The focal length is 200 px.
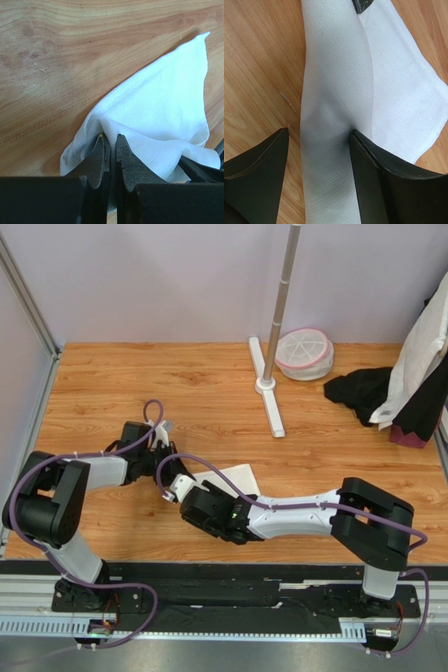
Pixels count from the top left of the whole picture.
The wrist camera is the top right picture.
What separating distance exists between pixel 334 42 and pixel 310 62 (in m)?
0.021

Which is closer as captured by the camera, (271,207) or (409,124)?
(271,207)

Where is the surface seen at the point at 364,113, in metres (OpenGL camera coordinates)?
(0.022, -0.001, -0.157)

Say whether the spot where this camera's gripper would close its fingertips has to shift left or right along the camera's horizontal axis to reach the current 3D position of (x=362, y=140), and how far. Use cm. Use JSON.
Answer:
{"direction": "right", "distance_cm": 2.8}

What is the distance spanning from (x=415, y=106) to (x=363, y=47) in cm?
9.0

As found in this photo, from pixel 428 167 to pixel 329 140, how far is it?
0.144 metres

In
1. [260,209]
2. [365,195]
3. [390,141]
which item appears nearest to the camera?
[260,209]

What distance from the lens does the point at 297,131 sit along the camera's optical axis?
0.158m

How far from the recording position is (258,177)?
8.0 centimetres

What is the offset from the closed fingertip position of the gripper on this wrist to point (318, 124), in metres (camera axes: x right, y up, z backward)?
(0.000, 0.008, 0.003)

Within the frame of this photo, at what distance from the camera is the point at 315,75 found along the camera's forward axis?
140mm

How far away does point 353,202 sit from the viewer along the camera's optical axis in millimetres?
169

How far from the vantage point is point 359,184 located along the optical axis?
0.117 meters

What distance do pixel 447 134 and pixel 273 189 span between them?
0.207 m

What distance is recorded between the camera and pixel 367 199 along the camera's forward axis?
96 millimetres

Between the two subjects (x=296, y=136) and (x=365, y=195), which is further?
(x=296, y=136)

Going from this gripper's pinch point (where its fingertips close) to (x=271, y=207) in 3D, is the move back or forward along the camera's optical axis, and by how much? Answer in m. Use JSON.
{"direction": "back", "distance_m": 0.050}

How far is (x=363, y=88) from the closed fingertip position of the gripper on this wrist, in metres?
0.047

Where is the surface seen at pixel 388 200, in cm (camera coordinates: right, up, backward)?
(1.7, -2.9, -6.8)

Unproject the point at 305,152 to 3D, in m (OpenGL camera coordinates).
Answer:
(-0.024, -0.031, -0.155)

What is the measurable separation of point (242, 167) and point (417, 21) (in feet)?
0.598

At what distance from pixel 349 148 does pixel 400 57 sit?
94mm

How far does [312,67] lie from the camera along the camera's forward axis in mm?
141

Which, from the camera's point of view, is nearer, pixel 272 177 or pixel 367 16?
pixel 272 177

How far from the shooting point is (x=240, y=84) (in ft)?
0.434

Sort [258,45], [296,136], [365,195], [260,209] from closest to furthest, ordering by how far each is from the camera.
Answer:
[260,209]
[365,195]
[258,45]
[296,136]

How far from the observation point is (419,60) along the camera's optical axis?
193 mm
